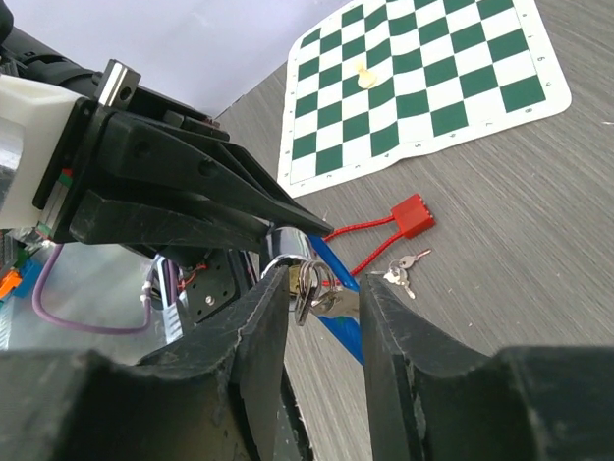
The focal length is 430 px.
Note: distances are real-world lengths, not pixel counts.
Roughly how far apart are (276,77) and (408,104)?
0.851 feet

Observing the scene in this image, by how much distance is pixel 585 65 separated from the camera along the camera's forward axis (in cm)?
38.7

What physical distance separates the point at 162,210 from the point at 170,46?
1.888ft

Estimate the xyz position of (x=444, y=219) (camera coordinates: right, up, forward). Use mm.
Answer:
(131, 10, 397)

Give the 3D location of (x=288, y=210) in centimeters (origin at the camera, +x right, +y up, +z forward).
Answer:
(-0.9, 1.0, 22.0)

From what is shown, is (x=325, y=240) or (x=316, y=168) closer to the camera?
(x=325, y=240)

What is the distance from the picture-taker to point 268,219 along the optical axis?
0.218 meters

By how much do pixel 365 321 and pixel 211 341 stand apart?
0.046 m

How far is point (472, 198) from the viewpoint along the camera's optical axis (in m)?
0.391

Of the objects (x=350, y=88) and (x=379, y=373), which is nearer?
(x=379, y=373)

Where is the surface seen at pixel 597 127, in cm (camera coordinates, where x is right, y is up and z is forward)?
(25.3, 9.0, 35.4)

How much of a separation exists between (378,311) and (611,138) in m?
0.356

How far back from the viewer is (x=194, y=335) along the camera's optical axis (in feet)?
0.291

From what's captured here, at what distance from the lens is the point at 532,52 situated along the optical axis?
42.4 cm

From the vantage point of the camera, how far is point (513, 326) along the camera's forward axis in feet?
1.060

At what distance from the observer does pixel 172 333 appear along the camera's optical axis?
52.5cm

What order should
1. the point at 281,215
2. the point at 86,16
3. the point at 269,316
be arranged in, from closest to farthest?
the point at 269,316, the point at 281,215, the point at 86,16

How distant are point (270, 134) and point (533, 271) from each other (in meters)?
0.397

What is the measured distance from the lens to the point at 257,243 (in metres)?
0.223

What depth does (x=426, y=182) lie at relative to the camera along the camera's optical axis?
0.426m

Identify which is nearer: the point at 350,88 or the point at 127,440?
the point at 127,440

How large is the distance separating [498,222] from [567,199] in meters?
0.057

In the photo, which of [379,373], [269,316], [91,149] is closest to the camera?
[379,373]
